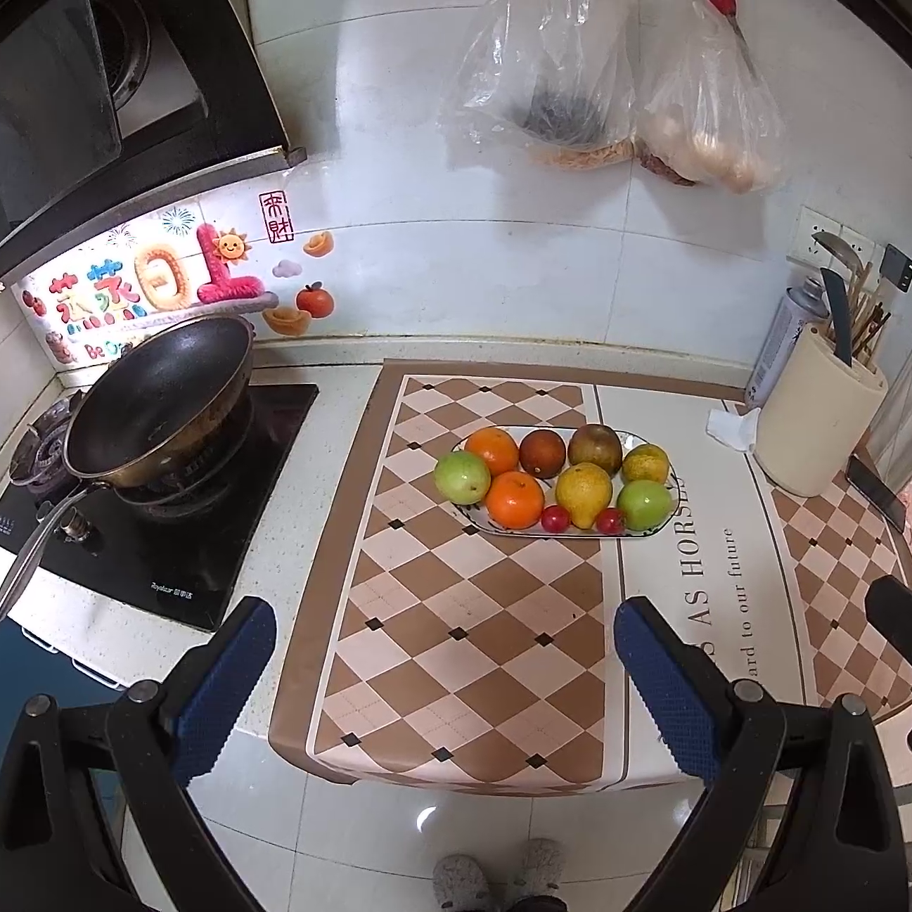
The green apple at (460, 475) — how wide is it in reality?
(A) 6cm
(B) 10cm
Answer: A
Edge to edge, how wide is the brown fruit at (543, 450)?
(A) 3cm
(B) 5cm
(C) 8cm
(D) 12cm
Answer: B
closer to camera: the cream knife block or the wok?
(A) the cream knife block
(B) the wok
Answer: A
